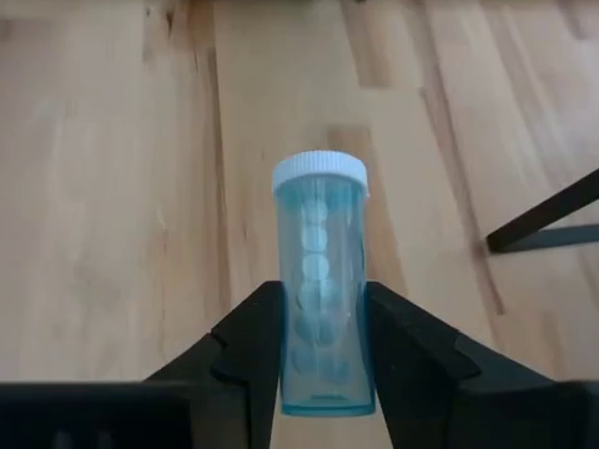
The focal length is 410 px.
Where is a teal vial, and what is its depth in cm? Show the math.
Position in the image: (320, 293)
Edges: (319, 151), (327, 415)
Size in pixels = sqrt((327 - 319)^2 + (415 - 151)^2) = 264 px
True size ≈ 5.9 cm
Distance from the camera = focal length * true size / size in pixels = 410 * 5.9 / 264 = 9.2 cm
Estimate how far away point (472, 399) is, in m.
0.055
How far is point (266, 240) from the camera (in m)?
0.219
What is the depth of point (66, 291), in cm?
19.6
